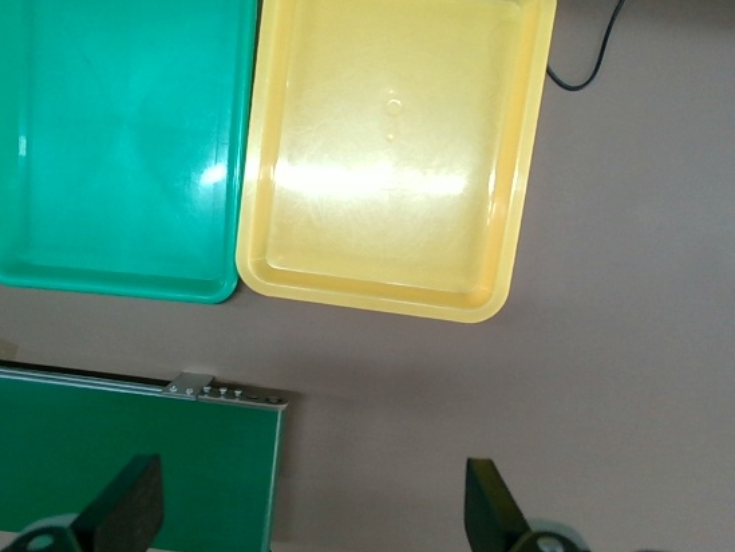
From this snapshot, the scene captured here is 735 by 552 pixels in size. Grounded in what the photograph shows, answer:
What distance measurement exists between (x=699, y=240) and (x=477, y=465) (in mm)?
499

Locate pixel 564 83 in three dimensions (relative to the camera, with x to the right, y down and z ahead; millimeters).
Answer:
(191, -187, 509)

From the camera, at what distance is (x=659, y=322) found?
1.752ft

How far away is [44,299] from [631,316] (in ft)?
1.98

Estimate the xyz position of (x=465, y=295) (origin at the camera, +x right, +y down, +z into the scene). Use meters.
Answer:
(0.098, 0.020, 0.523)

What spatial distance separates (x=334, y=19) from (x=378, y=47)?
50 mm

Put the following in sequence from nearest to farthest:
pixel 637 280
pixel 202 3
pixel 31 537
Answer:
pixel 31 537 < pixel 202 3 < pixel 637 280

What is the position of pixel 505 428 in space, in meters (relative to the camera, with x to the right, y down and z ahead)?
(0.144, 0.159, 0.542)

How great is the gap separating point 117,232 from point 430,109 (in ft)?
1.10

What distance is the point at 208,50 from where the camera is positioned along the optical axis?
0.50 meters

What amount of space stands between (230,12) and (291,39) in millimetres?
64

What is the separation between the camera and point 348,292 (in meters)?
0.50

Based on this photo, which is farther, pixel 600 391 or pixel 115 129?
pixel 600 391

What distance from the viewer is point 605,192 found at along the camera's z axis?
520mm

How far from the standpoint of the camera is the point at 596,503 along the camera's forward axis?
552 mm

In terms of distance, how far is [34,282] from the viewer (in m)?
0.49

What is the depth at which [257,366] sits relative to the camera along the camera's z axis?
0.53 m

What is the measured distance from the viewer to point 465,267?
525 mm

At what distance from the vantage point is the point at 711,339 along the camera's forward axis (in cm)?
53.7

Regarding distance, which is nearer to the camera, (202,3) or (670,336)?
(202,3)

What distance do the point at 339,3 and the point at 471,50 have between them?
5.32 inches

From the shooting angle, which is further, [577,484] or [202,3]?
[577,484]

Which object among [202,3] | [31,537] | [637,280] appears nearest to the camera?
[31,537]
